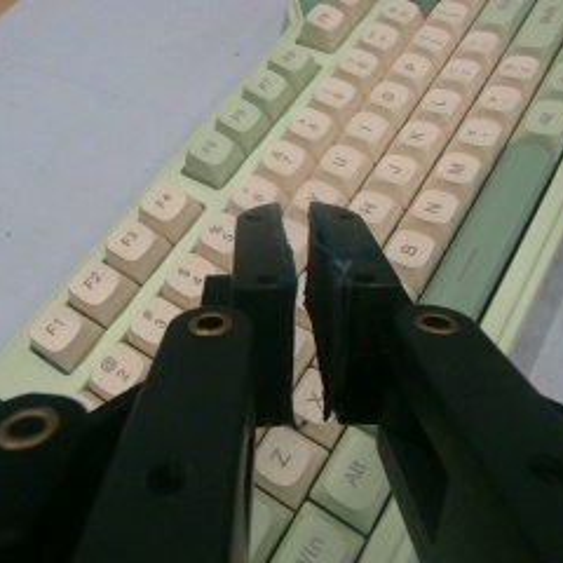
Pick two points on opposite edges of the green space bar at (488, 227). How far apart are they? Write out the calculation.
Real size: about 1.7 cm
Opposite edges: (467, 216), (517, 242)
Size in pixels = sqrt((517 - 467)^2 + (242 - 216)^2) = 56 px
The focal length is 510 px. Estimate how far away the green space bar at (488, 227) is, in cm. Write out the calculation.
Depth = focal length * real size / size in pixels = 510 * 1.7 / 56 = 15.5 cm
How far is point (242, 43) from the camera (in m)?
0.29
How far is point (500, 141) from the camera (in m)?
0.18
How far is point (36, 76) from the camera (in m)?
0.31
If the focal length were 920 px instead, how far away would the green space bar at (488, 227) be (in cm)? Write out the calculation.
Depth = focal length * real size / size in pixels = 920 * 1.7 / 56 = 27.9 cm
